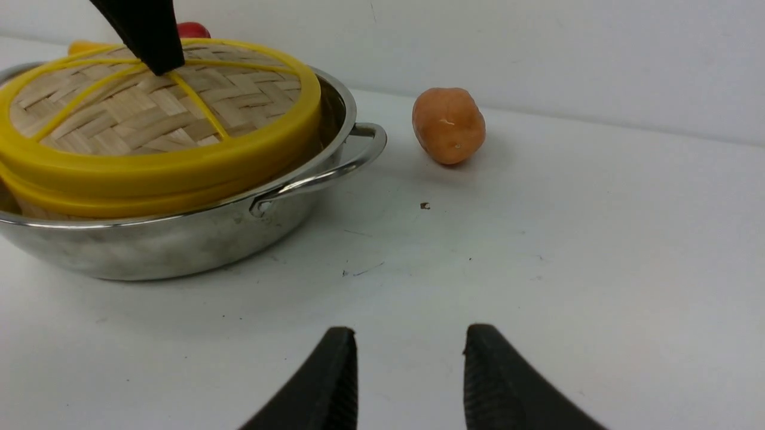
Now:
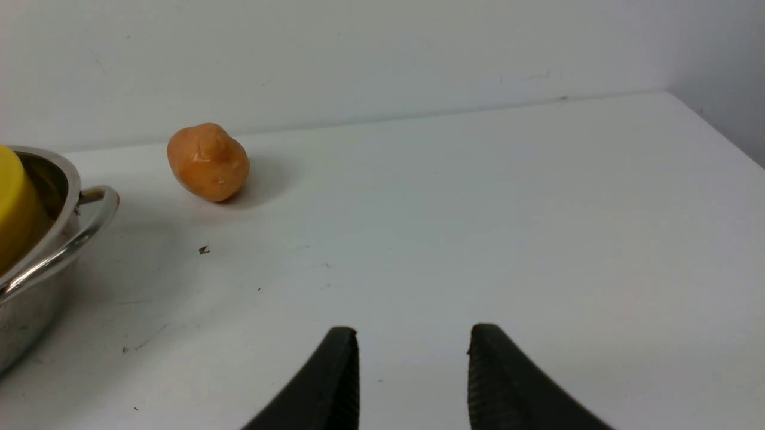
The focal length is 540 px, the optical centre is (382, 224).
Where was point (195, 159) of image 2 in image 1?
[441, 119]
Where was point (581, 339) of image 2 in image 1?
out of view
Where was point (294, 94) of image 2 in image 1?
[542, 80]
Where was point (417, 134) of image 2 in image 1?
[661, 149]
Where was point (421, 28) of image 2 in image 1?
[705, 40]
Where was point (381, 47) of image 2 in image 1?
[652, 51]
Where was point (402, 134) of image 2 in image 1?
[644, 146]
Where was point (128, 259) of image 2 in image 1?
[358, 194]
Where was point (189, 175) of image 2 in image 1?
[430, 133]
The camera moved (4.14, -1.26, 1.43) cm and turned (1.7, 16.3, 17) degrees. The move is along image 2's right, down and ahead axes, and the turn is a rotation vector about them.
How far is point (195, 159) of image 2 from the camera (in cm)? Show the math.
In image 1: (441, 119)
Lens distortion: small
Corrected for the turn = (441, 119) rotated by (-1.7, -16.3, -17) degrees = (257, 144)
Disparity in x = 257 − 195 = 62 px
Pixels from centre = 257 − 382 = -125 px
Depth = (focal length × move right − pixels from centre × move ahead) ÷ disparity = (540 × 4.14 − (-125) × 1.43) ÷ 62 = (2235.6 − (-178.75)) ÷ 62 = 2414.35 ÷ 62 = 38.9 cm
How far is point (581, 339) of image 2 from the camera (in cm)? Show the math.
In image 1: out of view, so can't triangulate
Depth ≈ 29.9 cm
